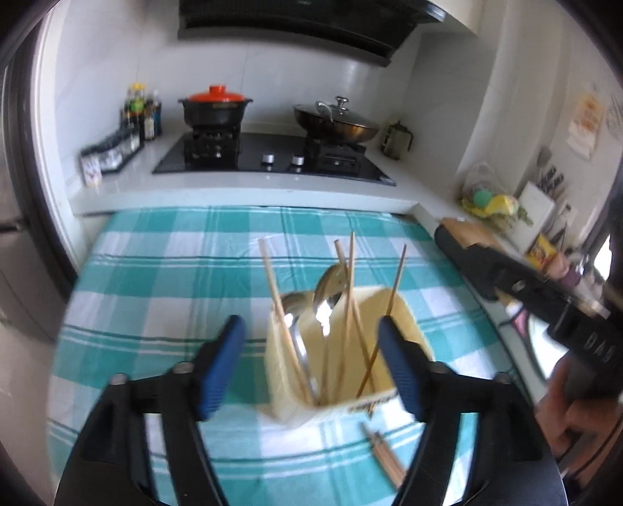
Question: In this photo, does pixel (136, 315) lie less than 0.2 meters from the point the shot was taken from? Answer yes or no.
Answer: no

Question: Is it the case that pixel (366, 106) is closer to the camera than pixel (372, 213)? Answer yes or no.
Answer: no

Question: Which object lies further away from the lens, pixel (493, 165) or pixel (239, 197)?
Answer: Looks like pixel (493, 165).

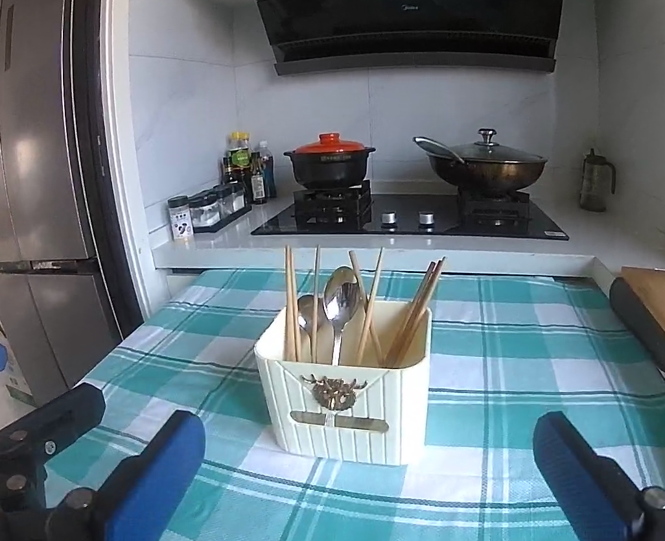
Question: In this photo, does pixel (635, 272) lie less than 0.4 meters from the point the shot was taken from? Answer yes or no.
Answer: no

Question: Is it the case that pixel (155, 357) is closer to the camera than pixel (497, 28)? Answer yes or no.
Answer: yes

